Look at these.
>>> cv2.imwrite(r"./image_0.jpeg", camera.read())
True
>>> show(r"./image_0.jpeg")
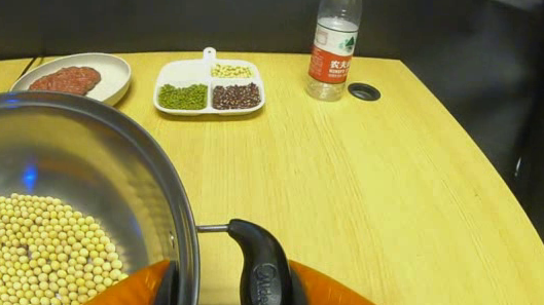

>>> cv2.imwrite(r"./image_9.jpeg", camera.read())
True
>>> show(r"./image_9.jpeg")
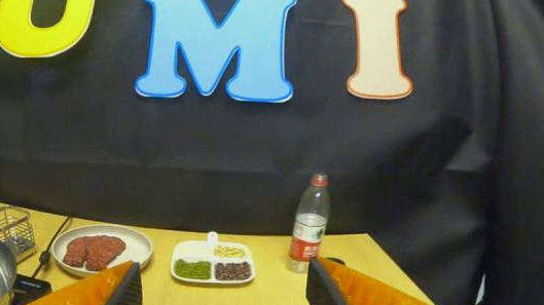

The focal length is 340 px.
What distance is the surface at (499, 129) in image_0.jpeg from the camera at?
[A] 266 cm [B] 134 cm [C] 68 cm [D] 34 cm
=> C
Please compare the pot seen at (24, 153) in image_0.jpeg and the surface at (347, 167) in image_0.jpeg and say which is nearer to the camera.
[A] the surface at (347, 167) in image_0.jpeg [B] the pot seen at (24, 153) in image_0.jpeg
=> B
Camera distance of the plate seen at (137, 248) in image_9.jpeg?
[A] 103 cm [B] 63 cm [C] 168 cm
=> B
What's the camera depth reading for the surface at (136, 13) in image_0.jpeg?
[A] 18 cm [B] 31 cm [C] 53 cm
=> C
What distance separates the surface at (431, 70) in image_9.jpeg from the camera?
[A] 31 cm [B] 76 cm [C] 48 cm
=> B
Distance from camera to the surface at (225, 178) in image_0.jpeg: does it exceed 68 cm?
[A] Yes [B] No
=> B
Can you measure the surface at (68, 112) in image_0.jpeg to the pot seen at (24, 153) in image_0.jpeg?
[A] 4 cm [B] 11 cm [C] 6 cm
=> C
